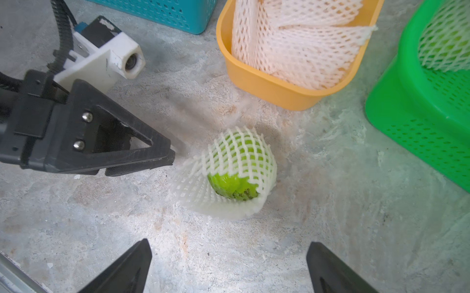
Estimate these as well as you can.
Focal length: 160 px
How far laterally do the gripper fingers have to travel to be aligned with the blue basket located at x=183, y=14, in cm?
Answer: left by 6.2
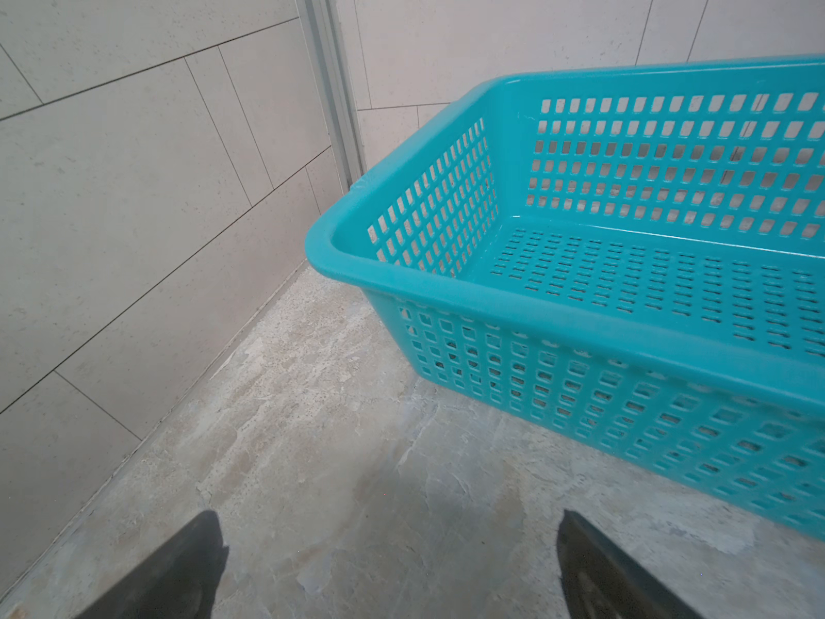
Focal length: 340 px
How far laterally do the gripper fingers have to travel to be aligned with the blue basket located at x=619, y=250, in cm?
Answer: right by 18.1
